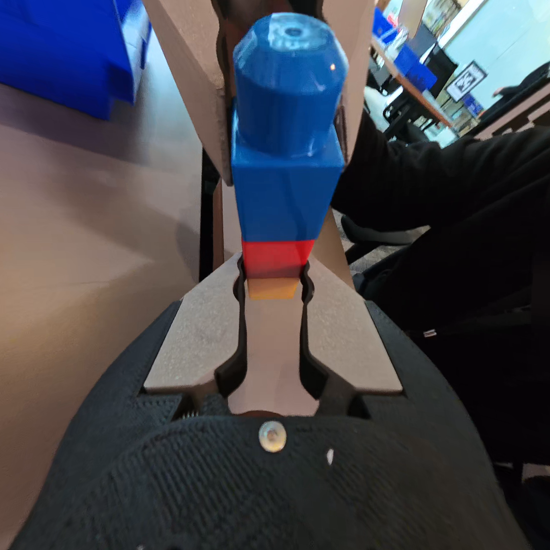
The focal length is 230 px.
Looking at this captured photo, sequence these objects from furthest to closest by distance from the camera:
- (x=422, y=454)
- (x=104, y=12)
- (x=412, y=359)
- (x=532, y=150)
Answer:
(x=532, y=150) → (x=104, y=12) → (x=412, y=359) → (x=422, y=454)

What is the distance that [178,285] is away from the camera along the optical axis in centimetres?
16.9

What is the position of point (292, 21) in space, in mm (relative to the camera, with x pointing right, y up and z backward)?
(4, 58, -53)

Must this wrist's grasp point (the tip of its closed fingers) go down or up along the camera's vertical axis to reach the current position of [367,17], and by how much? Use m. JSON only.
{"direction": "up", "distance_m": 0.069}

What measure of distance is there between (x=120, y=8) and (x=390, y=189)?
405 mm

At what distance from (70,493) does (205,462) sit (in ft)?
0.09

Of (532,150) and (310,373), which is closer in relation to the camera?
(310,373)

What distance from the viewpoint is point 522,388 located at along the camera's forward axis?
0.859 ft

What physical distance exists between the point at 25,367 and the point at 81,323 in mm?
28

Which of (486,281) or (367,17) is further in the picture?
(486,281)

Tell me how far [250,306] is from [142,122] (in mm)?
204

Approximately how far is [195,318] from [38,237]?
0.13 meters

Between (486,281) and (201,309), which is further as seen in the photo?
(486,281)

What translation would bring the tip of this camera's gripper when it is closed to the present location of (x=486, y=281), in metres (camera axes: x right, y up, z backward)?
(0.272, -0.023, -0.144)

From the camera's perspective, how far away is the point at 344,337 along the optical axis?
0.254ft

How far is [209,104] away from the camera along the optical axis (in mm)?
71

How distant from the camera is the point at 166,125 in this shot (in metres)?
0.23

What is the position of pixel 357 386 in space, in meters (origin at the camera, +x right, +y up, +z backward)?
(0.023, -0.031, -0.063)

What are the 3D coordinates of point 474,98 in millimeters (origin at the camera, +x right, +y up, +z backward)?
(2817, 2490, -3254)

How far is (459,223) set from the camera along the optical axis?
1.100 ft

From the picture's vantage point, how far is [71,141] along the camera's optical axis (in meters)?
0.18

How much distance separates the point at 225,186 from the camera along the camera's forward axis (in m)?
0.24

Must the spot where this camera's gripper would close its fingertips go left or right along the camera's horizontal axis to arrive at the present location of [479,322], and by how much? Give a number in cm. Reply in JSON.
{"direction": "right", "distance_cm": 26.3}

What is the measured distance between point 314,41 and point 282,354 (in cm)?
17.8

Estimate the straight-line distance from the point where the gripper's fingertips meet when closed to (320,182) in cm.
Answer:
8.7

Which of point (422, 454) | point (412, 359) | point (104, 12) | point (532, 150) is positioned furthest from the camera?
point (532, 150)

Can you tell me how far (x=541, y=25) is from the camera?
2789 millimetres
